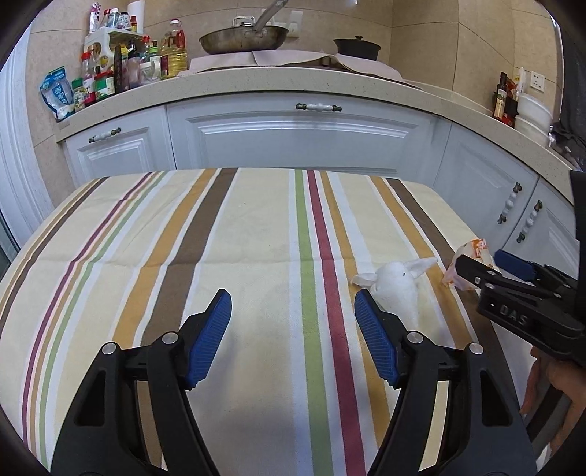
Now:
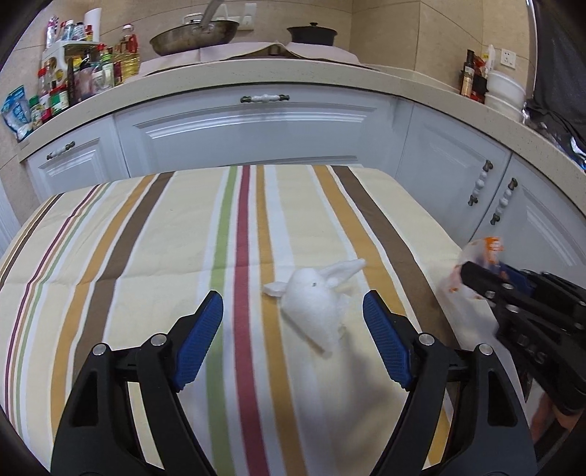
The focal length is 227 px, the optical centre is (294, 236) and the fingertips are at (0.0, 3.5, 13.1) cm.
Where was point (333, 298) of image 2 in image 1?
[416, 287]
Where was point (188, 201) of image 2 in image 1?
[261, 198]
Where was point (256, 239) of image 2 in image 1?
[335, 238]
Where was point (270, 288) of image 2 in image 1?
[361, 278]
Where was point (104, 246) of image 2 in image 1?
[171, 231]
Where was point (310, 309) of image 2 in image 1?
[400, 295]
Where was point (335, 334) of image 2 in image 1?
[416, 316]
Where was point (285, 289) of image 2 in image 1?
[376, 278]
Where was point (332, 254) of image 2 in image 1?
[400, 255]
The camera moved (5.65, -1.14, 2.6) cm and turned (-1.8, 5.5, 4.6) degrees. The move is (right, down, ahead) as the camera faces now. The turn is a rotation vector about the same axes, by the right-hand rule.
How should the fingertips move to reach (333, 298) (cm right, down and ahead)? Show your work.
Match in image 1: (416, 287)
Lens distortion: too large to triangulate
Depth by eye ≈ 13.5 cm
Right of the camera ≈ 2.5 cm
Down from the camera ≈ 3.8 cm
Offset = (right, down, depth) - fingertips = (2.5, 3.8, 13.5) - (0.0, 3.5, 13.1) = (2.5, 0.3, 0.4) cm
Would the fingertips close on that exact spot? maybe
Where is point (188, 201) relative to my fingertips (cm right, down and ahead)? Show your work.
Match in image 1: (261, 198)
Lens distortion: too large to triangulate
Depth by eye ≈ 25.8 cm
Right of the camera ≈ -13.2 cm
Down from the camera ≈ -4.3 cm
Offset = (right, down, depth) - fingertips = (-13.2, -4.3, 25.8) - (0.0, 3.5, 13.1) = (-13.2, -7.8, 12.7) cm
Would the fingertips close on that exact spot? no
